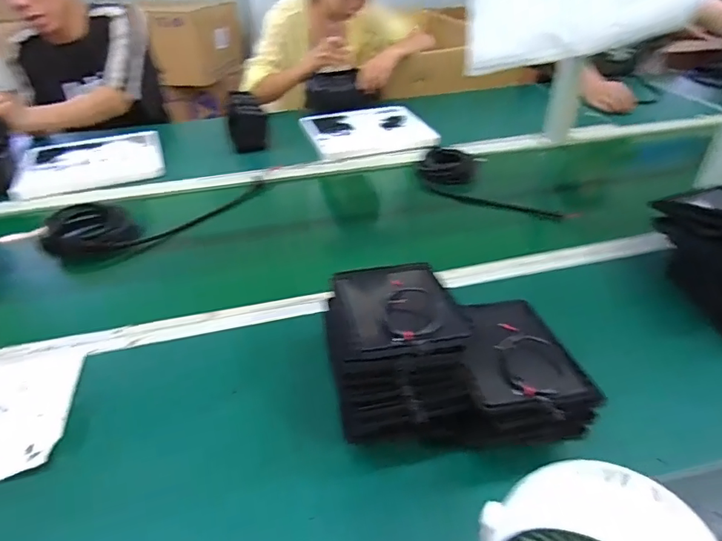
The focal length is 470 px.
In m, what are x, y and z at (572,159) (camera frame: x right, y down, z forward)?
(0.939, -0.495, 2.112)

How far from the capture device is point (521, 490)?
1.174 feet

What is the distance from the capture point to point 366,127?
1.25 meters

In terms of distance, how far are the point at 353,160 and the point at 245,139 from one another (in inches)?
10.71

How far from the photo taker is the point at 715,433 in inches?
23.05

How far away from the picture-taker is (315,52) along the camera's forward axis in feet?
4.59

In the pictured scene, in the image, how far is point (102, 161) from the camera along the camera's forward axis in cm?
113.6

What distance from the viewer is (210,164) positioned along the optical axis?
52.72 inches

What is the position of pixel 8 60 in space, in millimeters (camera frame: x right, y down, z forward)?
(-1070, -638, 1442)

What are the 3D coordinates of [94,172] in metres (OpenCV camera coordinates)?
(-0.609, -0.224, 1.086)

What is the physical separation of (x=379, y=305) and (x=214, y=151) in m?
1.02

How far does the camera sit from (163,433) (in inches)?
20.66

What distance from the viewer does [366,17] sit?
1.58 metres

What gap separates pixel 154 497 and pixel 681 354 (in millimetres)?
670

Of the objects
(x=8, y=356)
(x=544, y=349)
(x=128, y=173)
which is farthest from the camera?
(x=128, y=173)

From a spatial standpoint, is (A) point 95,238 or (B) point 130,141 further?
(B) point 130,141

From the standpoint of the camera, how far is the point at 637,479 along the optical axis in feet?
1.09

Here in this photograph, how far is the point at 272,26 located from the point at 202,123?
1.309ft

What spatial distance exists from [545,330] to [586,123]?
41.95 inches

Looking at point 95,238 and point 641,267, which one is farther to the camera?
point 95,238

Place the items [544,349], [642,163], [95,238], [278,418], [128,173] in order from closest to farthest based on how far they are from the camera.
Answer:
[544,349] < [278,418] < [95,238] < [128,173] < [642,163]

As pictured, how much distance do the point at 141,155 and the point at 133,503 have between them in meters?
0.92

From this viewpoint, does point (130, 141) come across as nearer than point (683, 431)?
No
